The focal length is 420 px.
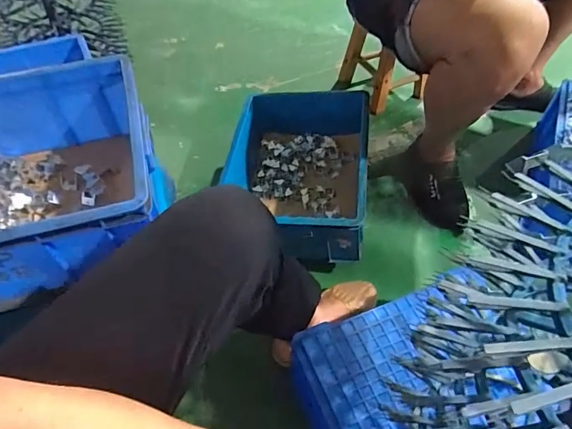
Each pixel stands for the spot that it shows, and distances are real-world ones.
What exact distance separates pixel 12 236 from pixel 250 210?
253mm

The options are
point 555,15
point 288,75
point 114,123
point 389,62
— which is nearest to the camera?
point 114,123

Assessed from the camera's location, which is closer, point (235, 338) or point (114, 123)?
point (114, 123)

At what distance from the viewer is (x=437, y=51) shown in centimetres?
71.5

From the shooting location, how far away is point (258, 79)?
1.274 meters

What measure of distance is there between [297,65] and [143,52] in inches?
20.75

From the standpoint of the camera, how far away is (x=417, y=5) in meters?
0.708

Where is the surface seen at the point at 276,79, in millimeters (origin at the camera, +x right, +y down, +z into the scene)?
(-28, -410, 1285)

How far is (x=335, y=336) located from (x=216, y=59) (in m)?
1.019

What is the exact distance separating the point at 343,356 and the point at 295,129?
599mm

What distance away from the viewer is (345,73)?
1.278m

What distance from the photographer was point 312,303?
68.1cm

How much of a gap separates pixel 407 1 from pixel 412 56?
10.1 centimetres

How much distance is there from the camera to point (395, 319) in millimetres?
661

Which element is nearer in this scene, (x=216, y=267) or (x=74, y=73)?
(x=216, y=267)

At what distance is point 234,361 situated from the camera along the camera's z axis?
999 mm

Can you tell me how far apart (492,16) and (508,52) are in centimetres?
5.6

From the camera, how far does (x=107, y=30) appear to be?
1182 millimetres

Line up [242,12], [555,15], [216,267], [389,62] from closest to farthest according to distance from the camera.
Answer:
1. [216,267]
2. [555,15]
3. [389,62]
4. [242,12]

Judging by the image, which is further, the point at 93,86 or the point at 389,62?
the point at 389,62

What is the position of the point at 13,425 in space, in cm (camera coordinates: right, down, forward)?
(-18.9, 14.7, 29.4)

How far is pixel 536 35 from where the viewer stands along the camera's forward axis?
0.578 meters

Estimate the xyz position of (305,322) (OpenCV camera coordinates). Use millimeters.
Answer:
(32, 171, 673)
